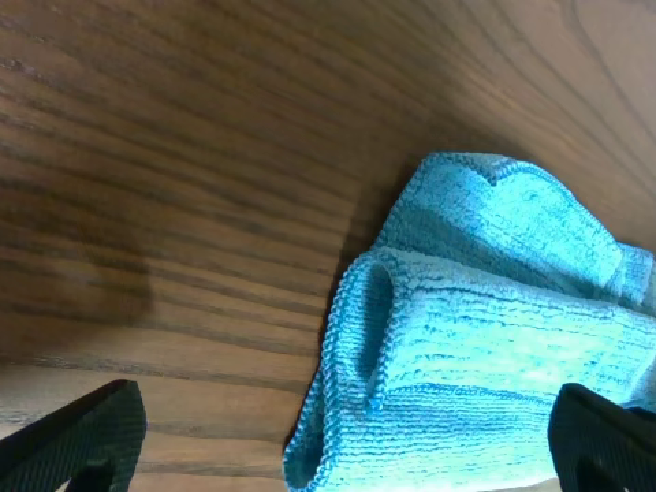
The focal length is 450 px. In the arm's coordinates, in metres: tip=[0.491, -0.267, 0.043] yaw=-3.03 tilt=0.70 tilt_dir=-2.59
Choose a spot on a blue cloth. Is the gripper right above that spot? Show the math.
Blue cloth: pixel (498, 305)
Going straight down, the gripper lands at: (241, 334)
Gap right in the image ≈ 0.084 m
Gap up in the image ≈ 0.002 m
Image right, in the arm's axes = (cos(yaw), sin(yaw)) = (cos(-3.03), sin(-3.03)) = (-0.994, -0.111)
Image up, in the arm's axes = (-sin(yaw), cos(yaw)) = (0.111, -0.994)
Move = gap right · image right + gap up · image up = 0.084 · (-0.994, -0.111) + 0.002 · (0.111, -0.994) = (-0.083, -0.011) m
Goal = tip + move = (0.491, -0.267) + (-0.083, -0.011) = (0.408, -0.278) m
Distance to move = √((-0.083)² + (-0.011)²) = 0.084 m
Lined up (within 0.02 m)? 0.084 ≥ 0.02, so no
